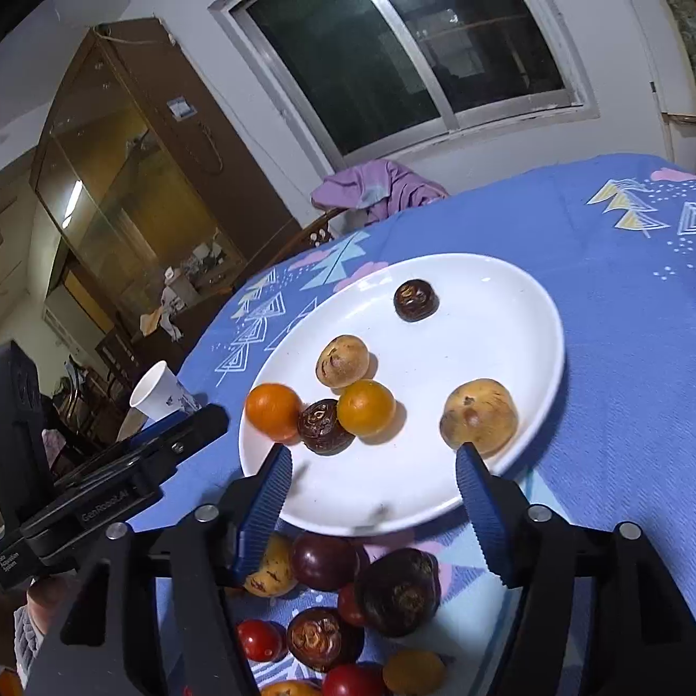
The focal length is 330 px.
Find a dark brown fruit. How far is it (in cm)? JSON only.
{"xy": [320, 431], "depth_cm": 22.0}
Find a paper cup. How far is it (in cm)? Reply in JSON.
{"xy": [160, 395], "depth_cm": 32.3}
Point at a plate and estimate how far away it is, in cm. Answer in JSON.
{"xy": [496, 322], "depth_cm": 23.9}
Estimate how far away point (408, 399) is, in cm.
23.5
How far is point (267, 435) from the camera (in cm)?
24.0
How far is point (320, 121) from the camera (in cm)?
114.9
